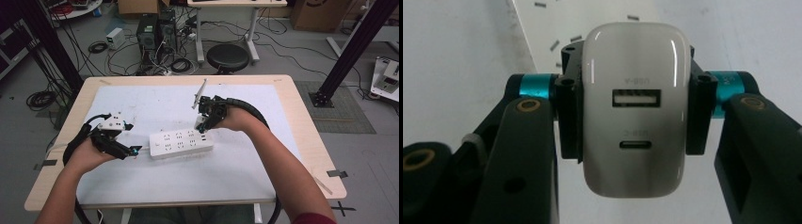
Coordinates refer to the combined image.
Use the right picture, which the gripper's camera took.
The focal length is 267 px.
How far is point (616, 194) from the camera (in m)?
0.096
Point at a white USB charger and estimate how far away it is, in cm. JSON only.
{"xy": [635, 108], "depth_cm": 9.0}
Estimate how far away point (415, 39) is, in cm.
19.6
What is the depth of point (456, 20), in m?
0.198
